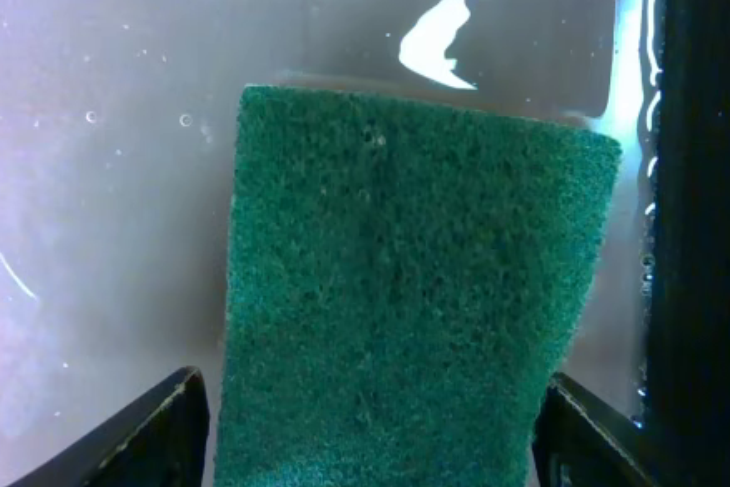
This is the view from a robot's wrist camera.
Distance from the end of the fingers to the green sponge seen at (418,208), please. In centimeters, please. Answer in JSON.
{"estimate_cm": 3.9}

